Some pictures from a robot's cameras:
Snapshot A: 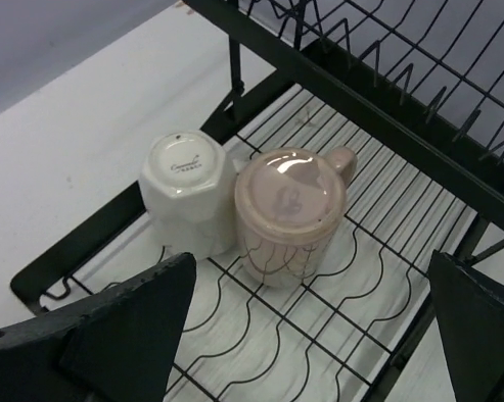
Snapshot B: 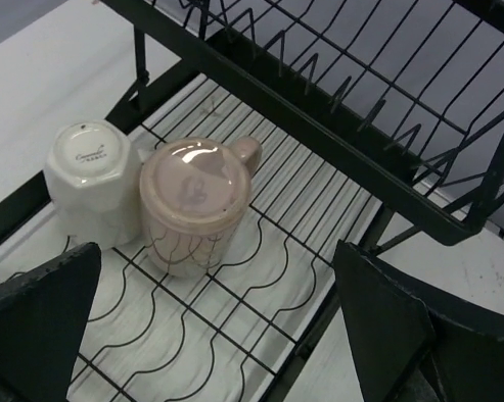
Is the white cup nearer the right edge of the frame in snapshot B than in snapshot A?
no
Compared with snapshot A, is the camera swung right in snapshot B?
yes
